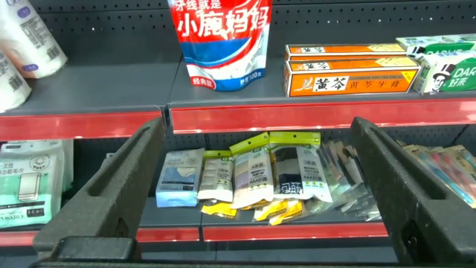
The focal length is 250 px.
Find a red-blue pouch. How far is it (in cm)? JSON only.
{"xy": [221, 41], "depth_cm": 34.5}
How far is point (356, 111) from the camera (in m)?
0.37
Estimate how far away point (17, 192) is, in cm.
67.7
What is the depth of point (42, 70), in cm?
43.9
